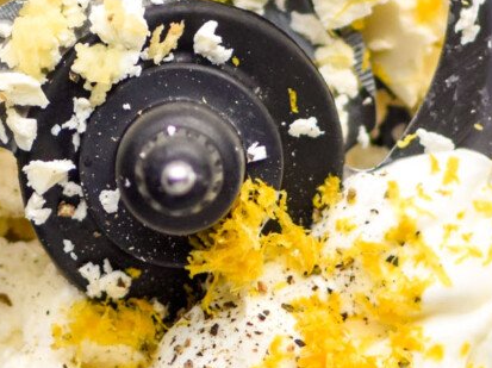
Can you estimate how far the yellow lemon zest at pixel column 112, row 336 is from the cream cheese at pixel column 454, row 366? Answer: About 2.7 inches apart.
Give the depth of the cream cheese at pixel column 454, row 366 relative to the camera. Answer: 14.3 inches from the camera.
